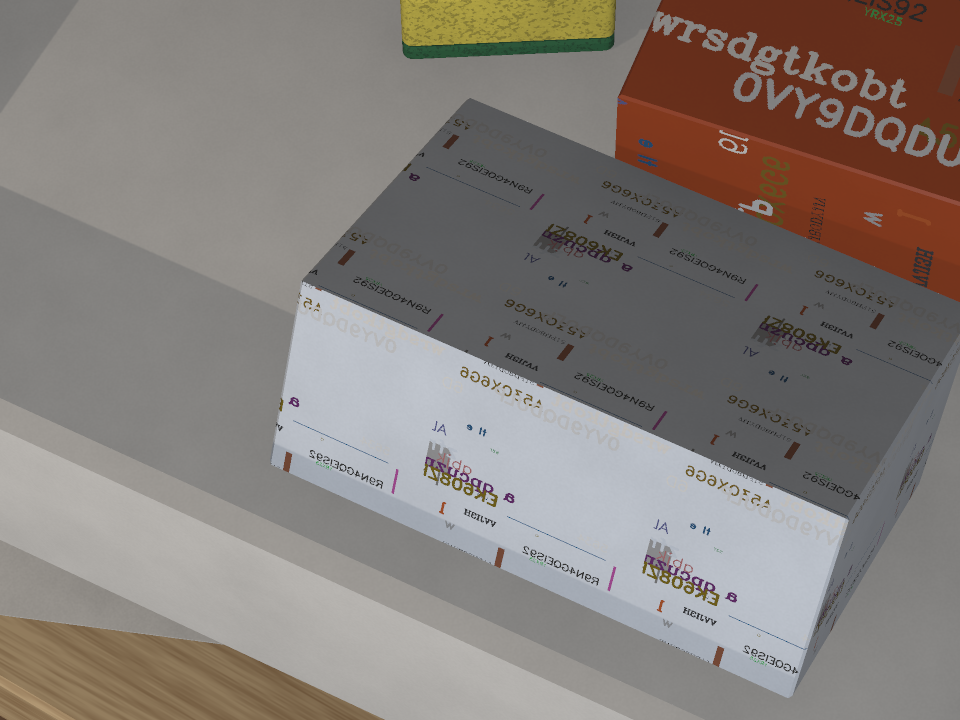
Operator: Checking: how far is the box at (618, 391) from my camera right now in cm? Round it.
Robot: roughly 90 centimeters
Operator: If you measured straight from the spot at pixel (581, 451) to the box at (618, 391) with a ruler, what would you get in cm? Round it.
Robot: roughly 2 centimeters
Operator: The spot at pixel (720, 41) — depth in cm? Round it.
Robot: roughly 97 centimeters
